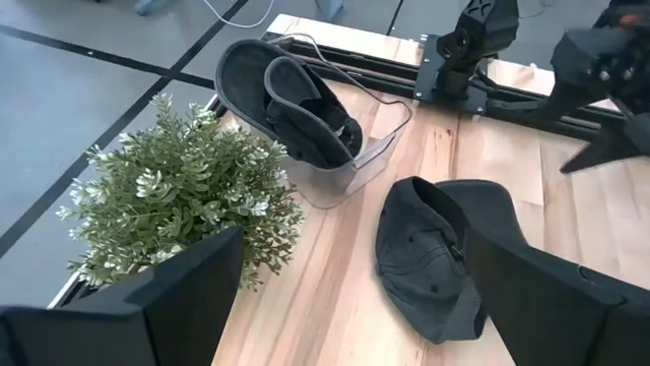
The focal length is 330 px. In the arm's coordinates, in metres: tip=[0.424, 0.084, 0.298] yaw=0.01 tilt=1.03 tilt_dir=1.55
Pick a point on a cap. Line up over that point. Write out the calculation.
Cap: pixel (416, 254)
Going straight down, the gripper lands: below the picture
Error right in the picture ≈ 0.112 m
Error up in the picture ≈ 0.141 m
Picture right, in the arm's axes = (cos(yaw), sin(yaw)) = (cos(0.01), sin(0.01)) = (1.000, 0.010)
Picture up, in the arm's axes = (-sin(yaw), cos(yaw)) = (-0.010, 1.000)
Move = error right · picture right + error up · picture up = 0.112 · (1.000, 0.010) + 0.141 · (-0.010, 1.000) = (0.111, 0.142) m
New position = tip + move = (0.424, 0.084) + (0.111, 0.142) = (0.535, 0.226) m
Distance to move = √(0.111² + 0.142²) = 0.180 m
Lined up to begin with (within 0.02 m)? 0.180 ≥ 0.02, so no
